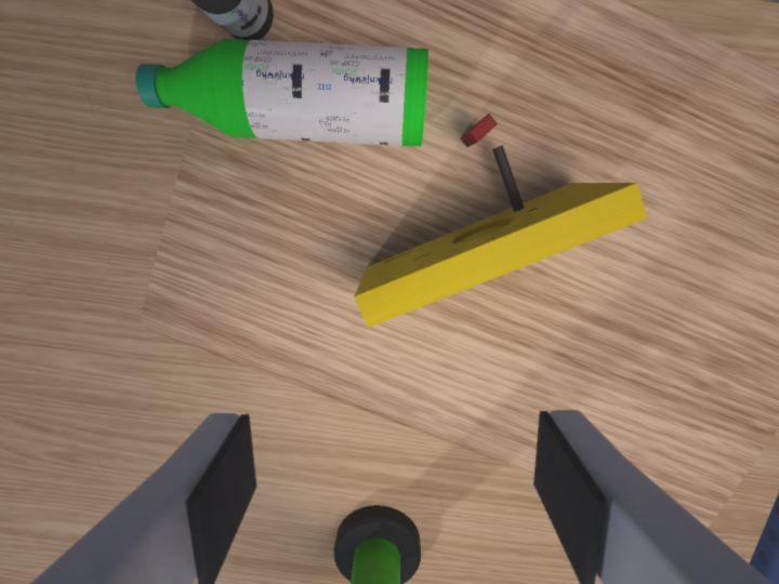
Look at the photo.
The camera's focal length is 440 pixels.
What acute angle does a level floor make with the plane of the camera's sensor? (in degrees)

14

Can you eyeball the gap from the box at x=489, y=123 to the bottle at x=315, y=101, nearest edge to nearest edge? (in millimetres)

32

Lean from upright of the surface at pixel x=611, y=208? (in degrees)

90

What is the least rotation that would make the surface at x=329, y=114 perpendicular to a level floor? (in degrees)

59

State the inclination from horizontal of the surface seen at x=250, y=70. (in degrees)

12

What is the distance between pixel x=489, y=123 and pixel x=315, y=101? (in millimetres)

122

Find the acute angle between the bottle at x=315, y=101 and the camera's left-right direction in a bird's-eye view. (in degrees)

3

